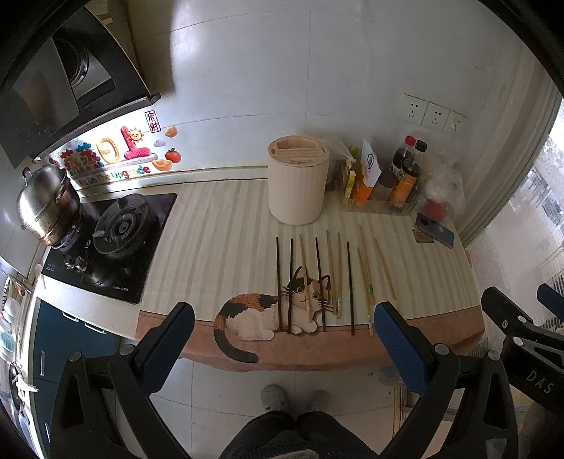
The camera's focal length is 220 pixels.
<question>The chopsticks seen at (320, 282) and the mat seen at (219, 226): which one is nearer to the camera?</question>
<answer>chopsticks</answer>
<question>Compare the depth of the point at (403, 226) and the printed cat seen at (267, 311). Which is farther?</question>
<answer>point at (403, 226)</answer>
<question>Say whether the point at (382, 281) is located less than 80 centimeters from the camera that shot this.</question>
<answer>yes</answer>
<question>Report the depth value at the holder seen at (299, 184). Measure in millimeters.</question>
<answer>442</answer>
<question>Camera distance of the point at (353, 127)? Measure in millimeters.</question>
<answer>500</answer>
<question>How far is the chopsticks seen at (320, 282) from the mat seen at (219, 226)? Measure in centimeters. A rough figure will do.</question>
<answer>30</answer>
